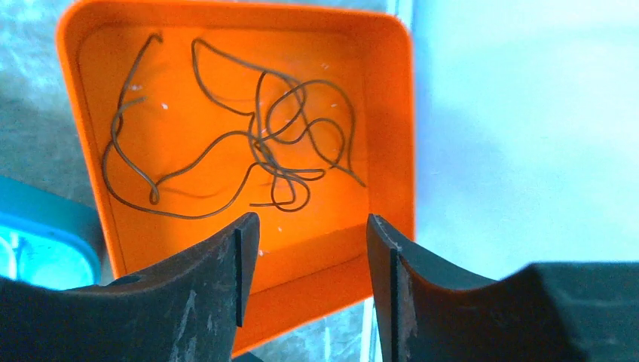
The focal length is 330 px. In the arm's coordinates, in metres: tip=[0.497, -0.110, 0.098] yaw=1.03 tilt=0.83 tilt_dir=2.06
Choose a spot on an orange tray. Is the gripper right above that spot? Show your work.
Orange tray: at (338, 45)
Going straight down, the gripper lands at: (253, 185)
Offset right in the picture: about 0.069 m
Offset up in the picture: about 0.099 m
Picture right, in the arm's axes = (cos(yaw), sin(yaw)) = (cos(1.03), sin(1.03)) = (0.515, 0.857)
Picture up, in the arm's axes = (-sin(yaw), cos(yaw)) = (-0.857, 0.515)
Move = offset right * picture right + offset up * picture up = 0.069 * (0.515, 0.857) + 0.099 * (-0.857, 0.515) = (-0.049, 0.110) m
Target = tip + move = (0.497, -0.110) + (-0.049, 0.110) = (0.448, 0.000) m
Length of the move = sqrt((-0.049)^2 + 0.110^2) = 0.120 m
Lined up (within 0.02 m)? 0.120 >= 0.02, so no
